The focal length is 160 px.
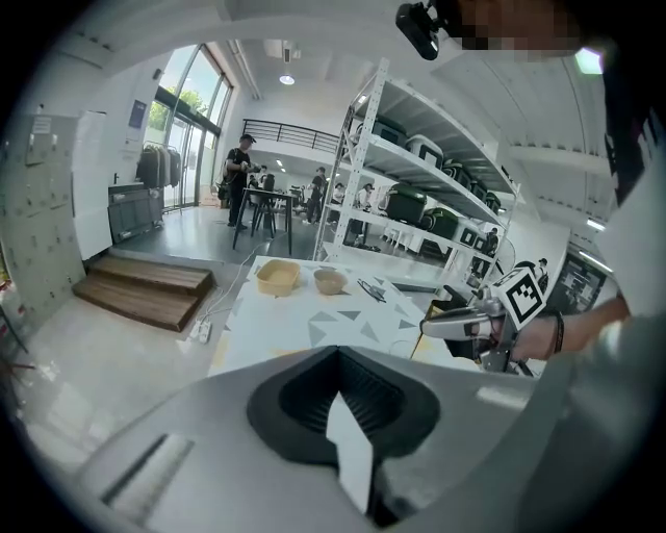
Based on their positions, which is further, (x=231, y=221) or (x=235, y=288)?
(x=231, y=221)

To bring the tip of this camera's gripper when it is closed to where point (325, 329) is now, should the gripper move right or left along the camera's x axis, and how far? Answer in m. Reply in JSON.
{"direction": "left", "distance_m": 0.031}

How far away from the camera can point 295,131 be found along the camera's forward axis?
4.732 meters

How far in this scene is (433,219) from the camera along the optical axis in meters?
1.126

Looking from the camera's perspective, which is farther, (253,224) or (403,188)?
(253,224)

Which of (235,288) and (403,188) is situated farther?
(235,288)

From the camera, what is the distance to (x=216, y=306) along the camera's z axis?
1214 mm

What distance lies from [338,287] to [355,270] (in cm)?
27.8

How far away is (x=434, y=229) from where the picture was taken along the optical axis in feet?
3.728

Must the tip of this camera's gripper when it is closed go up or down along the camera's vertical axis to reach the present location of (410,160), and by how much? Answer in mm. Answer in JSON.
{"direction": "up", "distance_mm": 673}

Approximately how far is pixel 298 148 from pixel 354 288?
21.569 feet

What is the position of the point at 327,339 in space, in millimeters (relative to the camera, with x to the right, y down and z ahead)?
(-17, 165, 342)

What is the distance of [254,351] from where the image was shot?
26.7cm

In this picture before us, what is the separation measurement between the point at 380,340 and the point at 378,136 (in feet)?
3.051

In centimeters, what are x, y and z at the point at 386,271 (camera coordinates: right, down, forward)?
(40.3, 2.4, 118.4)

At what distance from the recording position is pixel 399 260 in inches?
62.23

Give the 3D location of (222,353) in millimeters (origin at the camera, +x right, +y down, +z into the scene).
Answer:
(-212, 161, 238)

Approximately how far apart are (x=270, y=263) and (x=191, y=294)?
1.181 metres

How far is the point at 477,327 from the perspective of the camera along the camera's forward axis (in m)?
0.167

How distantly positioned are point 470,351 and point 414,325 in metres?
0.278

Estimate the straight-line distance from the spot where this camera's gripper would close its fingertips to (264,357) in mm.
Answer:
239

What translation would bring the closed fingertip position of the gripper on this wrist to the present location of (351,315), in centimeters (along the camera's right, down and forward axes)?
(4.0, 8.5, 33.1)

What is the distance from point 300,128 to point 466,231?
650.7cm

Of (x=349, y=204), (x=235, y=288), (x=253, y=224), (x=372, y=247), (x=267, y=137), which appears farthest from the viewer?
(x=267, y=137)

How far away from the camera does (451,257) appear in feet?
6.552

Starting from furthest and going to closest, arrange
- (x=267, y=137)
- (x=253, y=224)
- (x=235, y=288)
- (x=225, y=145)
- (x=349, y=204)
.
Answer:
(x=267, y=137), (x=225, y=145), (x=253, y=224), (x=235, y=288), (x=349, y=204)

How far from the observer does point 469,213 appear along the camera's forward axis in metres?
1.511
